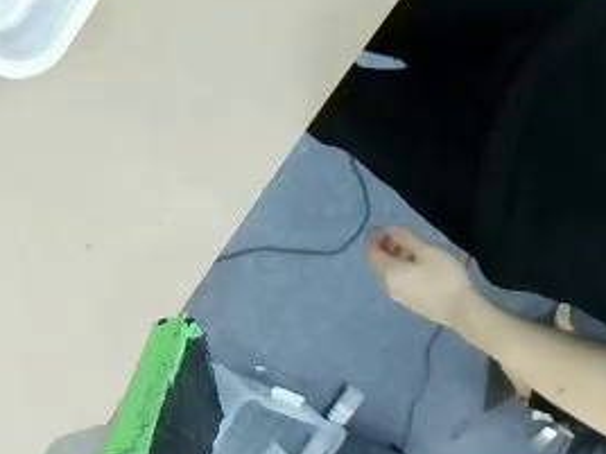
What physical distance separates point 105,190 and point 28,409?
0.580 ft

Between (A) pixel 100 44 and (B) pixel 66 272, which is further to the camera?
(B) pixel 66 272

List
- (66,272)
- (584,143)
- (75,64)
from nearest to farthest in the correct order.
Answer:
(75,64)
(66,272)
(584,143)

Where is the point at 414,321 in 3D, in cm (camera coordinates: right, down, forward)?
(29.3, 25.5, 217.3)

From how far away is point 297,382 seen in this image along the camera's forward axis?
79.53 inches

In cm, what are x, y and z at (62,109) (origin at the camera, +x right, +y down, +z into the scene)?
(-15.3, -7.1, 50.3)

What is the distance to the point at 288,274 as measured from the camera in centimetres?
186.3

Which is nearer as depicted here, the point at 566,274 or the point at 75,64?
the point at 75,64

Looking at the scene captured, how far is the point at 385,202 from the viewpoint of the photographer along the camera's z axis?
193.9 cm

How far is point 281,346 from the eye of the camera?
1.947 metres

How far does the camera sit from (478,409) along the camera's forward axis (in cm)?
253.1

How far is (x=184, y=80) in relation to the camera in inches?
21.27

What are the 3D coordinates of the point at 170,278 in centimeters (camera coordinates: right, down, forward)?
(-9.7, 3.9, 60.0)

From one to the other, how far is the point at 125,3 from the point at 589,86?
1.328 ft

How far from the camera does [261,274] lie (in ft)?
5.976

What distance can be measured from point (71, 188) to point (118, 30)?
10.8cm

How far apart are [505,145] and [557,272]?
125 mm

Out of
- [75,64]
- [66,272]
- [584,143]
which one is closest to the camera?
[75,64]

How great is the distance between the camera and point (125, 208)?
557mm

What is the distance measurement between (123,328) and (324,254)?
1.317 meters

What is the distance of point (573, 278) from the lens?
68.2 centimetres

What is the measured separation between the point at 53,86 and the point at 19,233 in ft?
0.327
